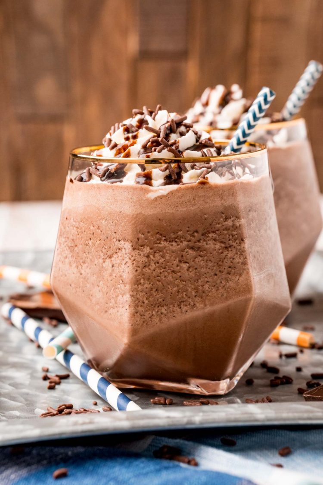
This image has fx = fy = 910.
* **the gold rim of glass at pixel (x=183, y=160) len:** 0.081m
* **the frozen hot chocolate drink at pixel (x=169, y=255) breadth:** 0.094m
* **width of the blue and white striped straw at pixel (x=251, y=120) in scene:** 0.006m
* **estimated depth of the gold rim of glass at pixel (x=183, y=160):** 0.364m
* **farther object (the blue and white striped straw at pixel (x=251, y=120) | the piece of chocolate bar at pixel (x=38, y=305)):** The piece of chocolate bar
* **camera depth of the orange and white striped straw at pixel (x=293, y=336):** 0.449m
